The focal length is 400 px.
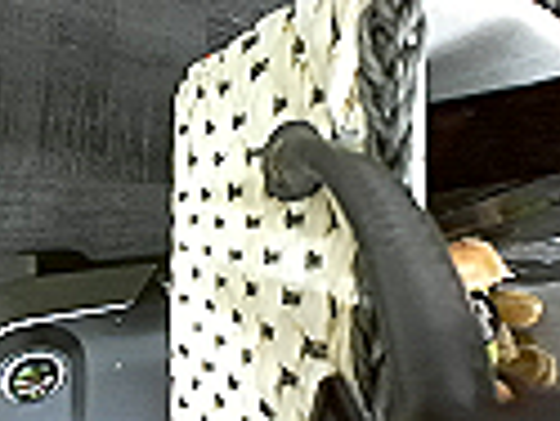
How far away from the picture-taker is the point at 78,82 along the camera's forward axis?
65.5 cm

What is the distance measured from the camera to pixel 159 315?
48.9 cm

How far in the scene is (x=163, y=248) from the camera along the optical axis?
755mm

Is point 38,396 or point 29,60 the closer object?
point 38,396

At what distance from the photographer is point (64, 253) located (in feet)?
2.181

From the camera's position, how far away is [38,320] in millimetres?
415

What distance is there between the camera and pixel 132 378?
1.532 feet

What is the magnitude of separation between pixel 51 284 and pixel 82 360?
0.347ft

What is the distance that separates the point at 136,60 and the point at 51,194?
266 mm

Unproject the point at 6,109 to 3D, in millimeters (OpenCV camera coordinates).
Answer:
(-404, -149, 605)

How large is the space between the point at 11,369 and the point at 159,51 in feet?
1.790

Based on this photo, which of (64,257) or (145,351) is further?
(64,257)

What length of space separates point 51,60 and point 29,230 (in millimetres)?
266

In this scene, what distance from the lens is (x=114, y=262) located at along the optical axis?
70.7 cm

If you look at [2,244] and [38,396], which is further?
[2,244]

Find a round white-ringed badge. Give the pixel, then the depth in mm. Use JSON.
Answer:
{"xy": [33, 378], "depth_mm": 404}

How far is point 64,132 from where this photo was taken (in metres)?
0.651

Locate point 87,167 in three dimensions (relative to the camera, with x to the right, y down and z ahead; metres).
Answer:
(-0.318, -0.070, 0.672)

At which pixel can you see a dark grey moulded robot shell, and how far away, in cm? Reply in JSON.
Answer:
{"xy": [56, 338], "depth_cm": 42.5}
